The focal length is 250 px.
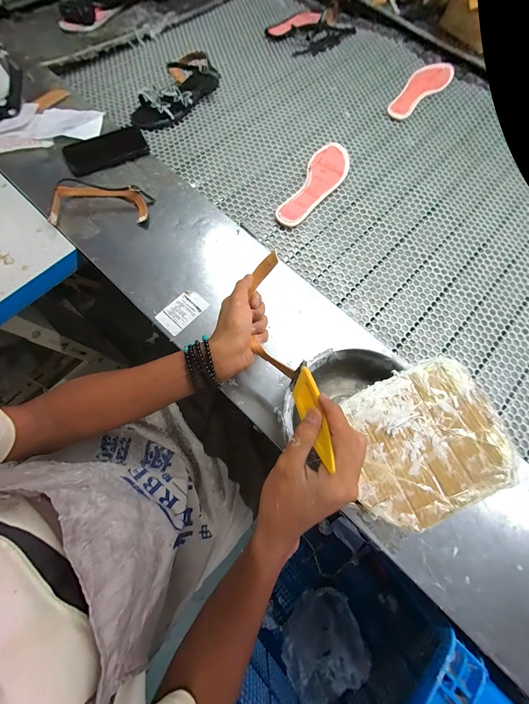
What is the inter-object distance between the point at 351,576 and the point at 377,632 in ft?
0.508

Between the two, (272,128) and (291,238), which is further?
(272,128)

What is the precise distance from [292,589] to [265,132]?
1.423 m

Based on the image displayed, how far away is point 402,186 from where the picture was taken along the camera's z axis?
0.551 metres

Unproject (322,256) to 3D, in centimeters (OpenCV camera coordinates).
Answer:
(11.5, -19.1, 49.0)

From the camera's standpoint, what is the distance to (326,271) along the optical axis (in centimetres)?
48.2

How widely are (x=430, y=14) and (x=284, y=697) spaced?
206.2 cm

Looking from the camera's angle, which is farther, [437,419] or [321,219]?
[321,219]

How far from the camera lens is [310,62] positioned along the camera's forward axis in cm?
68.4

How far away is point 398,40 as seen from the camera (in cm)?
70.7

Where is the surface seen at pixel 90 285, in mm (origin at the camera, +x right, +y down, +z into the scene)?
(-854, -327, 1204)

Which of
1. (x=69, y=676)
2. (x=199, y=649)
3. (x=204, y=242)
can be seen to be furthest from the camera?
(x=204, y=242)

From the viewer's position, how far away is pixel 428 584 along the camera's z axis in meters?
0.317

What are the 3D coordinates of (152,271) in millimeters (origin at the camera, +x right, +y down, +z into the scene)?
(-197, -142, 430)

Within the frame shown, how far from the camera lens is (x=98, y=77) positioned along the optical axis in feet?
2.095

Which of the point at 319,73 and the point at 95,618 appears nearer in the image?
the point at 95,618

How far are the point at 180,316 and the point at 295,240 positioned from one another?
28.0 cm

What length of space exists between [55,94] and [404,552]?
1068 mm

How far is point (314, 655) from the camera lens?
79.3cm

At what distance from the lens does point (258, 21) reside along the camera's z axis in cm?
72.6

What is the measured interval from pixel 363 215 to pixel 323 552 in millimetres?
1105

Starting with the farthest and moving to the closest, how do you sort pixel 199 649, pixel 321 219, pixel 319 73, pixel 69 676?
pixel 319 73, pixel 321 219, pixel 199 649, pixel 69 676

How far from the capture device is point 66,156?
0.505m
